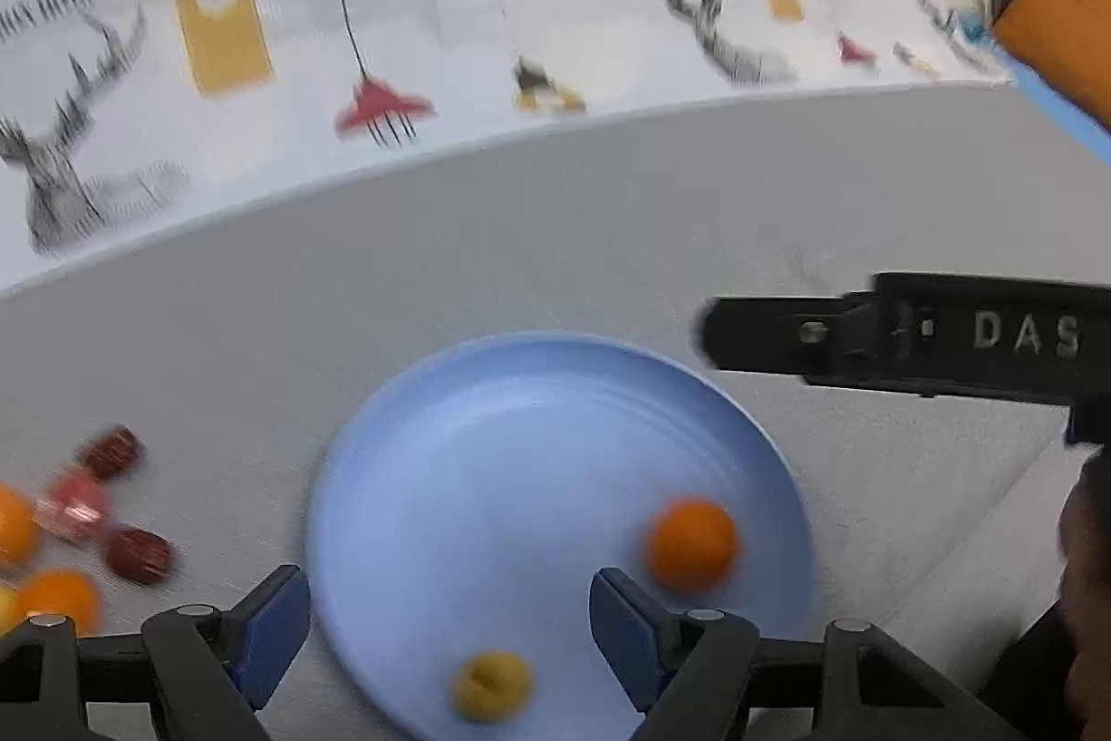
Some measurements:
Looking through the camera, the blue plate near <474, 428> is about 30.6 centimetres away.
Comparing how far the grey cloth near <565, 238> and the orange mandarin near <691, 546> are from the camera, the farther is the grey cloth.
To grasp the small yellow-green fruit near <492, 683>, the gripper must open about 3.0 centimetres.
